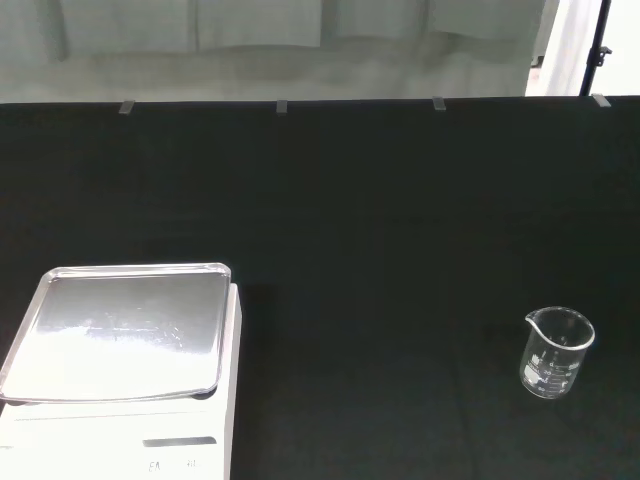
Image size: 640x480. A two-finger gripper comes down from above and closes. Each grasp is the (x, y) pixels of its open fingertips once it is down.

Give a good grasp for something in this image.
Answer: [[510, 327], [597, 362]]

